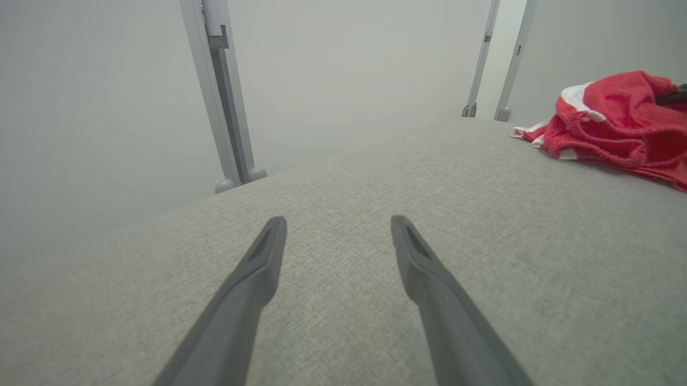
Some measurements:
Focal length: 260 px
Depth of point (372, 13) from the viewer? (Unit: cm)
61.1 cm

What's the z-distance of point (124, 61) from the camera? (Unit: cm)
35.2 cm

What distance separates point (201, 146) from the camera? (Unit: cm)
47.6 cm

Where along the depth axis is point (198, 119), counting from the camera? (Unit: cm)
45.5 cm

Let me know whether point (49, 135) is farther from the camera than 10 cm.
Yes

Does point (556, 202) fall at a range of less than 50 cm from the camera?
Yes

